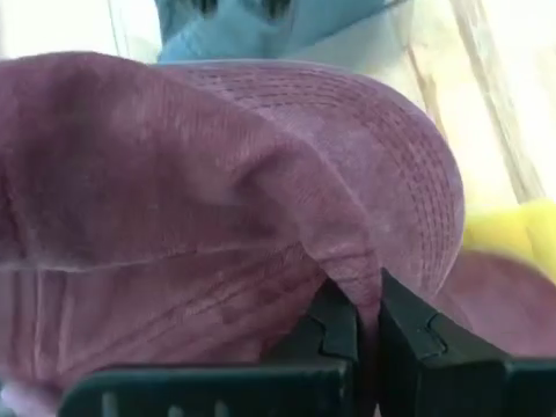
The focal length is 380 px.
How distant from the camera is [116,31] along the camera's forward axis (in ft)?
1.548

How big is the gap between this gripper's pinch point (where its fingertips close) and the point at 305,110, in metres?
0.052

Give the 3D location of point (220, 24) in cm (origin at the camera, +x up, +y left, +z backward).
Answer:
(13.8, 4.2, -28.9)

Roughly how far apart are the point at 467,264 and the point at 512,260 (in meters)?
0.041

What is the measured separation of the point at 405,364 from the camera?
2.44 inches

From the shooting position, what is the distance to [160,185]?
108 millimetres

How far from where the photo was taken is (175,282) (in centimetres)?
11.7

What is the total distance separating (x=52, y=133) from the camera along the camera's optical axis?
4.24 inches

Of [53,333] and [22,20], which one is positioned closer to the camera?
[53,333]

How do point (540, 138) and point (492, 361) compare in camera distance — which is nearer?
point (492, 361)

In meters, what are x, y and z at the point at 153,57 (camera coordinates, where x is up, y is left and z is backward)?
(0.171, 0.139, -0.443)

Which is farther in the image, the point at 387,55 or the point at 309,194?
the point at 387,55

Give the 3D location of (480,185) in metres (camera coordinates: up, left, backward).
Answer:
(0.020, -0.176, -0.310)

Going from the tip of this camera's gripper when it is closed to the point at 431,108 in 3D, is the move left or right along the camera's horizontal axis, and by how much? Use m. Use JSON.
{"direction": "right", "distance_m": 0.116}

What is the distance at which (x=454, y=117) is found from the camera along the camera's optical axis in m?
0.316

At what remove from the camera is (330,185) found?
90mm

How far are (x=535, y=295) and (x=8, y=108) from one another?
314mm

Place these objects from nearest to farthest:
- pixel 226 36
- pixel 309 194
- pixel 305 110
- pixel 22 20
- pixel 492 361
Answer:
1. pixel 492 361
2. pixel 309 194
3. pixel 305 110
4. pixel 226 36
5. pixel 22 20

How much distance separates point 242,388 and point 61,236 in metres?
0.101

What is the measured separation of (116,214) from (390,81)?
0.975 feet

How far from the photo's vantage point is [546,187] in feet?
0.964

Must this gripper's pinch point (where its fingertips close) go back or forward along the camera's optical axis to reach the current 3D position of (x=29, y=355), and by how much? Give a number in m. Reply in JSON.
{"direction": "forward", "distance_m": 0.024}

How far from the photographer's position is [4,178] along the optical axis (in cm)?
10.9

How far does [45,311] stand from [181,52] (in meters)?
0.233

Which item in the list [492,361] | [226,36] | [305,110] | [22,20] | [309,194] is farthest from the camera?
[22,20]

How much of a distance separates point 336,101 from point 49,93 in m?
0.079

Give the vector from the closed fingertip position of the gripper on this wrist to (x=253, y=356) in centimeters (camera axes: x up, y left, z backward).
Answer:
(-2.3, 2.9, -0.2)
